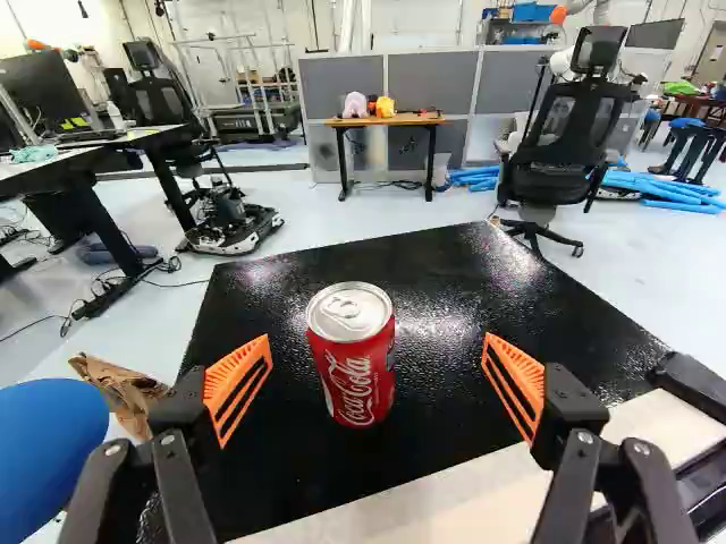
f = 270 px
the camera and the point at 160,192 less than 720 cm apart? yes
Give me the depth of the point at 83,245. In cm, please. 221.8 cm
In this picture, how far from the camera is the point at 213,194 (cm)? 187.7 cm
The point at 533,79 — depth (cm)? 245.1 cm
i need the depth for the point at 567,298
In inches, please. 12.6 in
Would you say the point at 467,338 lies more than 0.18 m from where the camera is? yes
